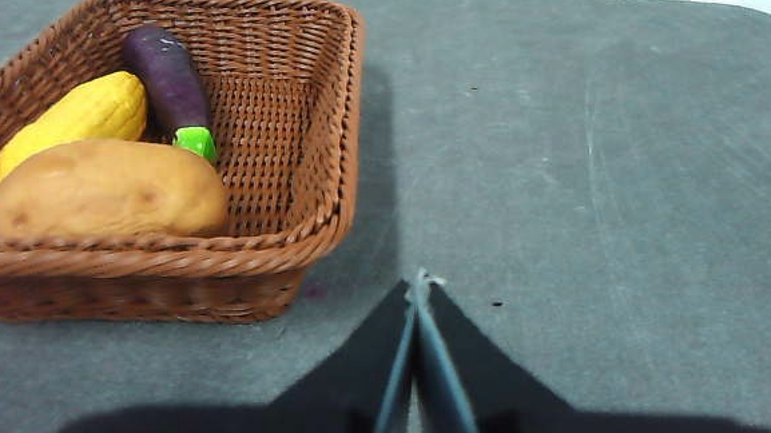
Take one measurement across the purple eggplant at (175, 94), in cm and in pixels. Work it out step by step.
True size ≈ 3.1 cm
Edge pixels: (152, 107), (200, 81)
Apparent size = √((200 − 152)² + (107 − 81)²) = 55 px
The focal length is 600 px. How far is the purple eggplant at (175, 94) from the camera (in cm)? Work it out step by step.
Distance from the camera = focal length × true size ÷ apparent size = 600 × 3.1 ÷ 55 = 33.8 cm
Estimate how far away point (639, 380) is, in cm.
26.4
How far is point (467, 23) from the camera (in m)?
0.616
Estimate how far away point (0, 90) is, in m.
0.306
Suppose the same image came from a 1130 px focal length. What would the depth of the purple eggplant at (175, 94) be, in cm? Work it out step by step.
Distance from the camera = focal length × true size ÷ apparent size = 1130 × 3.1 ÷ 55 = 63.7 cm
